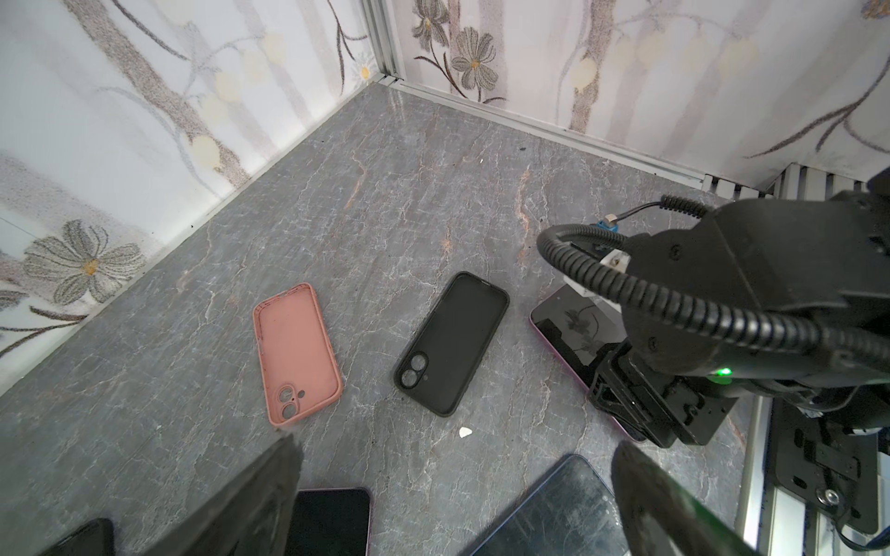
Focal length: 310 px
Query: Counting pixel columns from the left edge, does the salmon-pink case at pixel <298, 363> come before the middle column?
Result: Yes.
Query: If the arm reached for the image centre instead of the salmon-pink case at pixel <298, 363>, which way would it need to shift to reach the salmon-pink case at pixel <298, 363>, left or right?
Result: Left.
